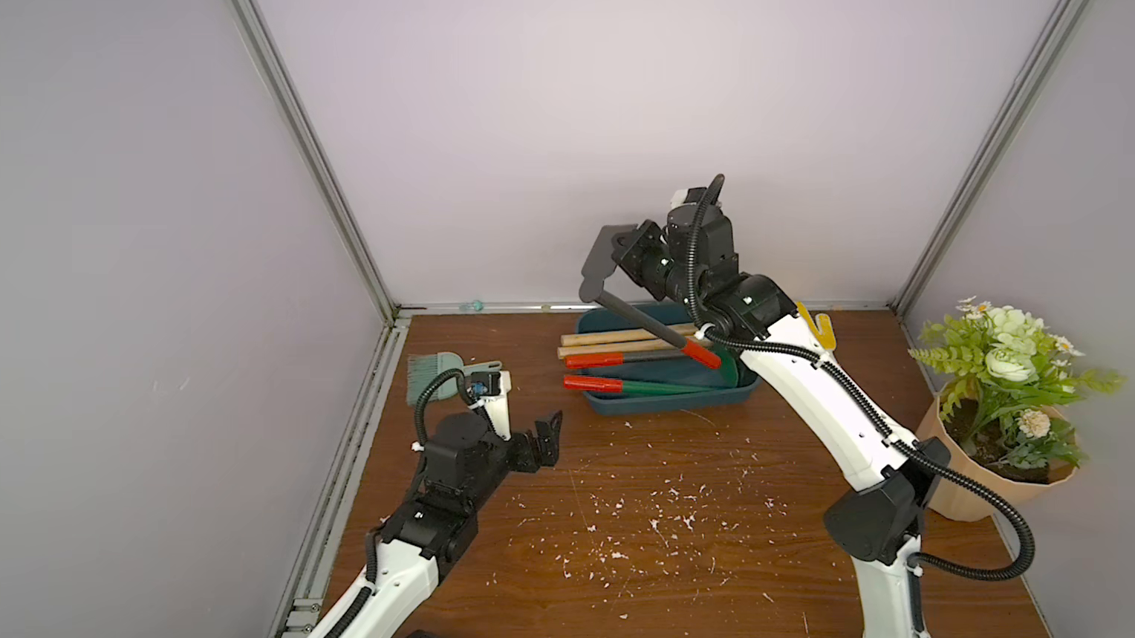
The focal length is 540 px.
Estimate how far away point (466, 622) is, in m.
0.83
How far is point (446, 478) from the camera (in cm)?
59.1
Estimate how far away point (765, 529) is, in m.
0.90
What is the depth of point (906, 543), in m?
0.56
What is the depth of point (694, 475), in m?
0.97
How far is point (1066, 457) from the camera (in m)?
0.78
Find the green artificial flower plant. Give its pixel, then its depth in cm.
(1006, 382), 73.3 cm
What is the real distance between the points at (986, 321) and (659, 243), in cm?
49.3
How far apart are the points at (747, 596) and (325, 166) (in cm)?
103.3
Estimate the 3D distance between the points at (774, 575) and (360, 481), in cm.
73.5
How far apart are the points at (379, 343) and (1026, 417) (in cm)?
125.2
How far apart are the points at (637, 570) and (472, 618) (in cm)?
26.3
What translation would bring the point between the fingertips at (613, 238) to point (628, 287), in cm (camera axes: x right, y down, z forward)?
1.9, 7.4, -3.7
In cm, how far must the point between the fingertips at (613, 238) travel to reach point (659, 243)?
10.7
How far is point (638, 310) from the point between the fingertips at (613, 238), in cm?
12.4
